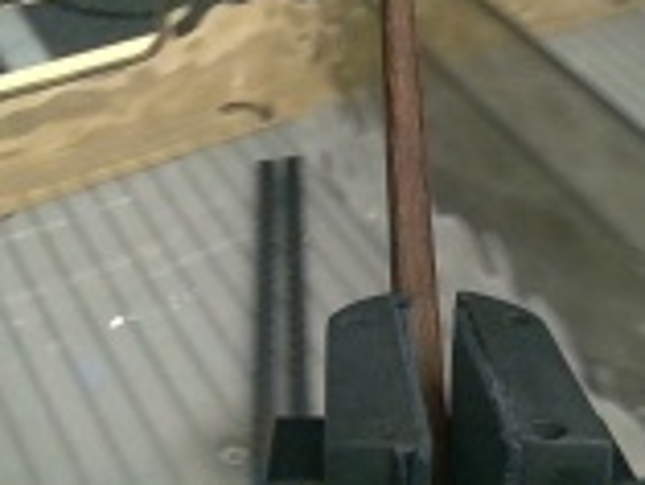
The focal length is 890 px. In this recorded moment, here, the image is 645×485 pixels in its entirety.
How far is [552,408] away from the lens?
8.0cm

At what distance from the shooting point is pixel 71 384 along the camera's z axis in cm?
23.9

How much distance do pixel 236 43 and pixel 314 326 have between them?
0.104m

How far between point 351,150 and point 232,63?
0.162ft

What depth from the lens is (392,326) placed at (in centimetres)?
9.6

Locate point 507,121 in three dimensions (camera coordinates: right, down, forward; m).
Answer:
(0.044, -0.028, 0.211)

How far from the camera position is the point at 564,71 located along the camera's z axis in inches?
8.93

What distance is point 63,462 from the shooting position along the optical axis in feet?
0.733

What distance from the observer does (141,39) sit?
0.286 metres

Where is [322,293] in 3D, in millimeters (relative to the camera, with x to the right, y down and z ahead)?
(0, 16, 266)

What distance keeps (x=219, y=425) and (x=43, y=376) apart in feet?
0.166

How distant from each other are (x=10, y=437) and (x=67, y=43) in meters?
0.120

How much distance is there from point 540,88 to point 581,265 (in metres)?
0.057

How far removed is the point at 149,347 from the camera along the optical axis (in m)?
0.249

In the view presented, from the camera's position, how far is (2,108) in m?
0.276

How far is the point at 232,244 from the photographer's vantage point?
0.910ft

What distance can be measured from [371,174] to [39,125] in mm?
106

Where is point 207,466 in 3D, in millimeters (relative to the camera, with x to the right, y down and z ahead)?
(-29, 57, 225)
